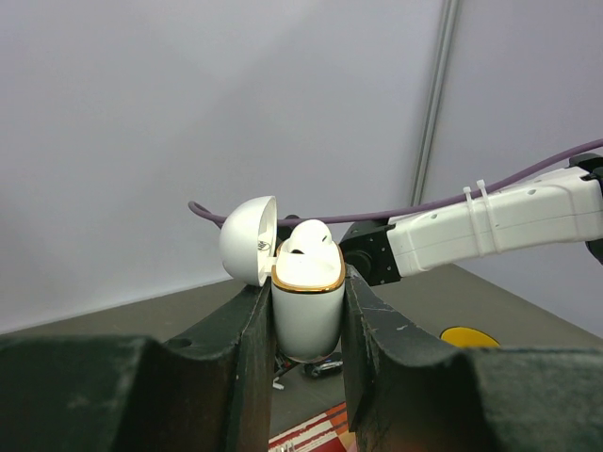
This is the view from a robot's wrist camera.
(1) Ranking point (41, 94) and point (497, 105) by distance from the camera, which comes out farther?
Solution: point (497, 105)
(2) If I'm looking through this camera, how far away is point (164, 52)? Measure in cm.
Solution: 60.3 cm
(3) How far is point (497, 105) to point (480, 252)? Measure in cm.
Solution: 64.9 cm
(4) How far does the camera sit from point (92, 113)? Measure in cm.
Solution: 57.8 cm
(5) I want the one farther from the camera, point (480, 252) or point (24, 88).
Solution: point (24, 88)
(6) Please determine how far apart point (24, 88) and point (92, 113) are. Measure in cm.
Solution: 8.8 cm
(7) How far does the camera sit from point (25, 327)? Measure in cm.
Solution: 61.2 cm
